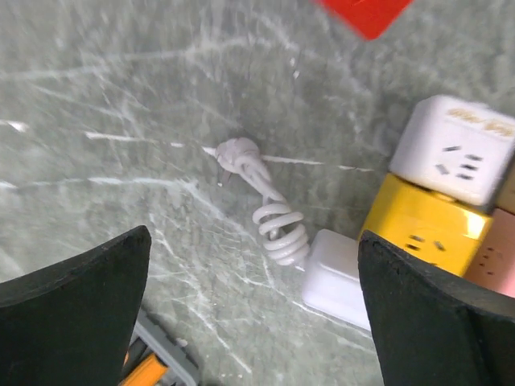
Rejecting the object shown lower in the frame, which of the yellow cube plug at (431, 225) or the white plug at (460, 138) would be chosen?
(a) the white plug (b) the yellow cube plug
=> a
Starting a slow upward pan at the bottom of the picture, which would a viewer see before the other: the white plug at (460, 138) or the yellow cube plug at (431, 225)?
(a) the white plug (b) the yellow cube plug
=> b
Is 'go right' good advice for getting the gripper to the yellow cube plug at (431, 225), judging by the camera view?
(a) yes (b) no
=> a
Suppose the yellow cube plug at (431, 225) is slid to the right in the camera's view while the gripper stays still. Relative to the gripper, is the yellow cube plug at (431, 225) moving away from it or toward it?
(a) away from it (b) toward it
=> a
